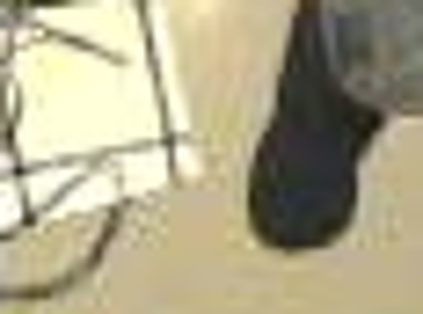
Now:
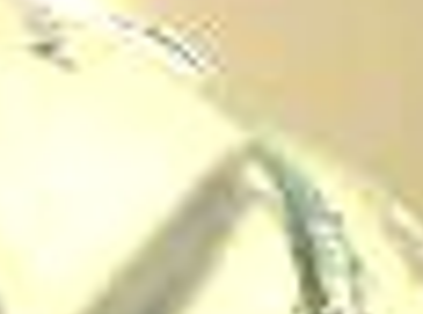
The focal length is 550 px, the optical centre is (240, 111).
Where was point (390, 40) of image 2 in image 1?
out of view
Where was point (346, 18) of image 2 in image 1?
out of view
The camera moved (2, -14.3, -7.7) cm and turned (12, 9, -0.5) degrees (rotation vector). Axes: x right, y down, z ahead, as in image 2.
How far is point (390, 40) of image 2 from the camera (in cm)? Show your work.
In image 1: out of view, so can't triangulate
Estimated depth ~ 42.6 cm
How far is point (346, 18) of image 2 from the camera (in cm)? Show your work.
In image 1: out of view, so can't triangulate
Estimated depth ~ 40.6 cm
